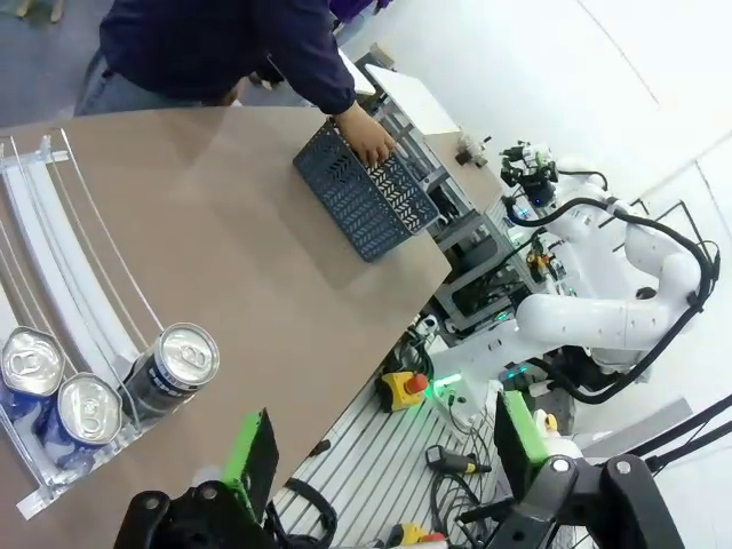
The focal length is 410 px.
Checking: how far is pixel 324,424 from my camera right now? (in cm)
I'd estimate 56.9 centimetres.
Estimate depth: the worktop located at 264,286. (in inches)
Roughly 24.3 inches from the viewpoint.
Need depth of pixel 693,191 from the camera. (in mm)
It's roughly 3173 millimetres from the lens.
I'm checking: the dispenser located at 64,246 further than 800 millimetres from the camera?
No
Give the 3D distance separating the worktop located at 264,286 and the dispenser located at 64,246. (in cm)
About 30.5 centimetres, straight-line.
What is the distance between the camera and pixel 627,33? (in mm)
Pixel 627,33 sits about 2856 millimetres away.
